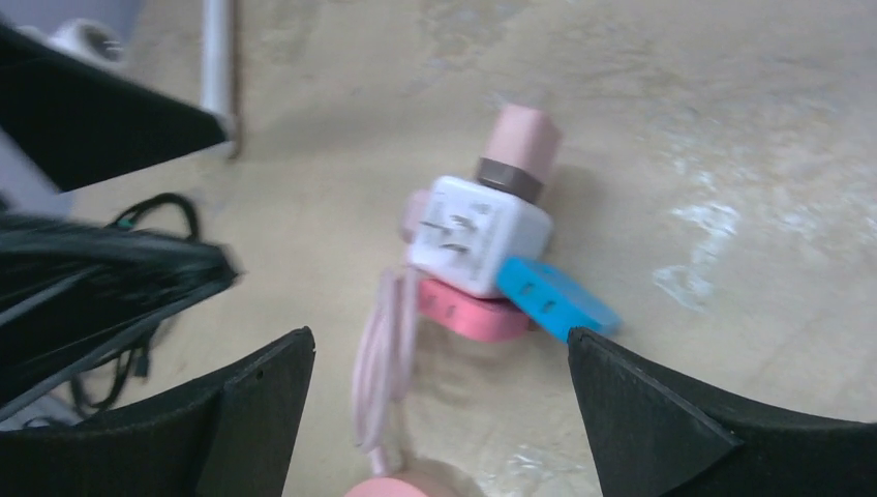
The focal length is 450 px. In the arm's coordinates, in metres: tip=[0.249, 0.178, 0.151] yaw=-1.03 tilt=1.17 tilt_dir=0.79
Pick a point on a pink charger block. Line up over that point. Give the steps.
Pink charger block: pixel (482, 320)
Going straight down, the gripper lands at: (557, 358)
Offset right in the image ≈ -0.018 m
Offset up in the image ≈ 0.015 m
Image right, in the arm's axes = (cos(yaw), sin(yaw)) = (cos(-1.03), sin(-1.03)) = (0.515, -0.857)
Image up, in the arm's axes = (-sin(yaw), cos(yaw)) = (0.857, 0.515)
Move = offset right · image right + offset up · image up = -0.018 · (0.515, -0.857) + 0.015 · (0.857, 0.515) = (0.004, 0.023) m
Goal = tip + move = (0.249, 0.178) + (0.004, 0.023) = (0.253, 0.201) m
Distance to move = √(0.004² + 0.023²) = 0.023 m
Lined up before the move (within 0.02 m)? 0.023 ≥ 0.02, so no
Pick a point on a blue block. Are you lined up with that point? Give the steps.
Blue block: pixel (534, 284)
Going straight down, the gripper lands at: (557, 358)
Offset right in the image ≈ 0.012 m (measured in the arm's xy plane; from this camera angle, the point appears left of the landing spot)
Offset up in the image ≈ 0.029 m
Image right, in the arm's axes = (cos(yaw), sin(yaw)) = (cos(-1.03), sin(-1.03)) = (0.515, -0.857)
Image up, in the arm's axes = (-sin(yaw), cos(yaw)) = (0.857, 0.515)
Move = offset right · image right + offset up · image up = 0.012 · (0.515, -0.857) + 0.029 · (0.857, 0.515) = (0.031, 0.005) m
Goal = tip + move = (0.249, 0.178) + (0.031, 0.005) = (0.280, 0.183) m
Distance to move = √(0.031² + 0.005²) = 0.031 m
Lined up (within 0.02 m)? 0.031 ≥ 0.02, so no
